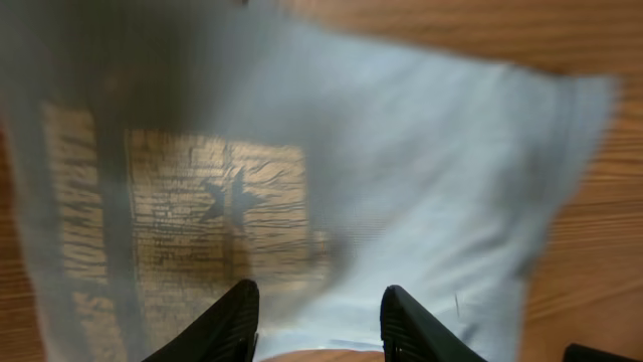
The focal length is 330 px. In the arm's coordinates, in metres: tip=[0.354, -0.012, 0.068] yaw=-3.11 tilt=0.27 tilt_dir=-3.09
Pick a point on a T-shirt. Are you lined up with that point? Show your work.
T-shirt: pixel (262, 147)
Spot straight below the gripper: (279, 185)
Offset right in the image ≈ -0.007 m
Offset up in the image ≈ 0.020 m
Image right, in the arm's axes = (cos(yaw), sin(yaw)) = (cos(-3.11), sin(-3.11)) = (-1.000, -0.032)
Image up, in the arm's axes = (-sin(yaw), cos(yaw)) = (0.032, -1.000)
Move = offset right · image right + offset up · image up = -0.007 · (-1.000, -0.032) + 0.020 · (0.032, -1.000) = (0.008, -0.020) m
New position = tip + move = (0.354, -0.012) + (0.008, -0.020) = (0.362, -0.032) m
Length of the move = √(0.008² + (-0.020)²) = 0.022 m
Lined up (within 0.02 m)? 0.022 ≥ 0.02, so no
